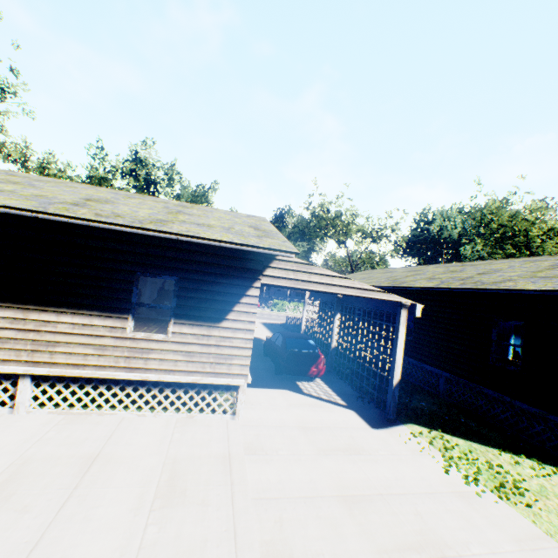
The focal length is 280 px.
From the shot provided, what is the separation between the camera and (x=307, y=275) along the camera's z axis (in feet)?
25.8

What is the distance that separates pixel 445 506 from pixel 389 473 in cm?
107

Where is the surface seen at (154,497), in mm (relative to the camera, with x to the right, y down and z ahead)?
(-2004, 3523, 4500)

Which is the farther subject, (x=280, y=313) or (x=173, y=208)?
(x=280, y=313)

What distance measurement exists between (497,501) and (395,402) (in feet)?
10.7

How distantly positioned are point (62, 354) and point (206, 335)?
10.8 ft

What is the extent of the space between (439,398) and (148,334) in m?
11.4

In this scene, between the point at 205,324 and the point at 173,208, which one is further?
the point at 173,208

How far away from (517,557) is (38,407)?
9592 millimetres

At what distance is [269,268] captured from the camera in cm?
763

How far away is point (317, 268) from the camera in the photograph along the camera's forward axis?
26.0ft

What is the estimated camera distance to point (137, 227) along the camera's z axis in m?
5.73

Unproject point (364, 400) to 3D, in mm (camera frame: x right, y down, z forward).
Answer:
(3109, 4404, 10102)

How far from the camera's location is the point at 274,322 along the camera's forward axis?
30.2 metres

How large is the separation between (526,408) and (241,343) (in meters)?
8.79

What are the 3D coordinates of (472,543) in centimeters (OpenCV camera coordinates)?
(305, 418, 440)

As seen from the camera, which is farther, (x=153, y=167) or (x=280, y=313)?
(x=153, y=167)

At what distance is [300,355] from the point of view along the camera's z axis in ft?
36.6

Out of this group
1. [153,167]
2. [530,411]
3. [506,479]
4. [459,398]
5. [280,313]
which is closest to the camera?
[506,479]

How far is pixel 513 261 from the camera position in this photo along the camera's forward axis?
13.3 metres

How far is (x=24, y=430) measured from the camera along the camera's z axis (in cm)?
581

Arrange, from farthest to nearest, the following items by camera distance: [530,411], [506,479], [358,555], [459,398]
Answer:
[459,398] → [530,411] → [506,479] → [358,555]

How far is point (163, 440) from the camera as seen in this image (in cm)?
607
